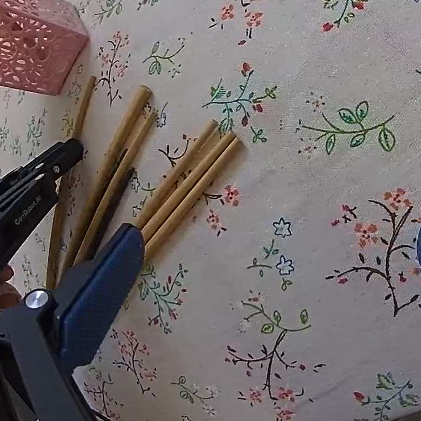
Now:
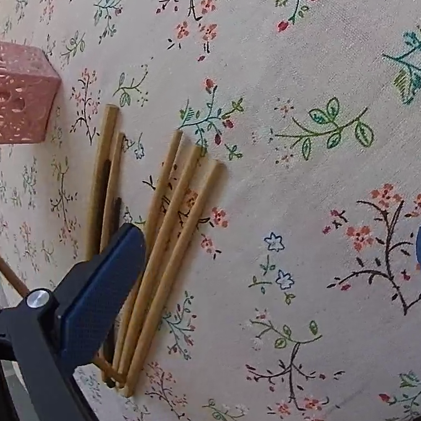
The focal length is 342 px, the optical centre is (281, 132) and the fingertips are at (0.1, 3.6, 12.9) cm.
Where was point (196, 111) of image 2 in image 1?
[227, 91]
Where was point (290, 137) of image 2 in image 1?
[316, 130]
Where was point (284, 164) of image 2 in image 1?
[306, 154]
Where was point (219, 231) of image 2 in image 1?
[229, 209]
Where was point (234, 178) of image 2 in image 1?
[254, 160]
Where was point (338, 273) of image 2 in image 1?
[338, 266]
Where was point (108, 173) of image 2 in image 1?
[124, 138]
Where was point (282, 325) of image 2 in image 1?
[272, 310]
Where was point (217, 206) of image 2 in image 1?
[231, 185]
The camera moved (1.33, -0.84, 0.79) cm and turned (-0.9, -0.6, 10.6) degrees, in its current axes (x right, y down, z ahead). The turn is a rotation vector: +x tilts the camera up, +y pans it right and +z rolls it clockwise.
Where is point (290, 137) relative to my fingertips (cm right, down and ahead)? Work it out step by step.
Same point in image 1: (316, 130)
Lens distortion: small
With the camera's turn undone = (316, 130) rotated by (0.9, 0.6, -10.6) degrees = (318, 118)
Disparity in x = 318 - 290 = 28 px
Pixels from centre = 318 - 281 = 37 px
Depth = (focal length * move right - pixels from centre * move ahead) / disparity = (342 * 1.33 - 37 * 0.79) / 28 = (454.86 - 29.23) / 28 = 425.63 / 28 = 15.2 cm
Right of the camera = (x - centre x) * depth / focal length = (290 - 281) * 15.2 / 342 = 0.4 cm
Down from the camera = (y - centre y) * depth / focal length = (137 - 132) * 15.2 / 342 = 0.2 cm
Offset = (right, down, depth) - fingertips = (0.4, 0.2, 15.2) - (0.1, 3.6, 12.9) = (0.3, -3.4, 2.3) cm
If I closed now, would that point be between the fingertips? no
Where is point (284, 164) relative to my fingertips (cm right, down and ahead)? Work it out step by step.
Same point in image 1: (306, 154)
Lens distortion: small
With the camera's turn undone = (306, 154) rotated by (0.9, 0.6, -10.6) degrees = (313, 143)
Disparity in x = 313 - 284 = 29 px
Pixels from centre = 313 - 281 = 32 px
Depth = (focal length * move right - pixels from centre * move ahead) / disparity = (342 * 1.33 - 32 * 0.79) / 29 = (454.86 - 25.28) / 29 = 429.58 / 29 = 14.8 cm
Right of the camera = (x - centre x) * depth / focal length = (284 - 281) * 14.8 / 342 = 0.1 cm
Down from the camera = (y - centre y) * depth / focal length = (164 - 132) * 14.8 / 342 = 1.4 cm
Offset = (right, down, depth) - fingertips = (0.1, 1.4, 14.8) - (0.1, 3.6, 12.9) = (0.0, -2.2, 1.9) cm
If I closed now, would that point be between the fingertips? no
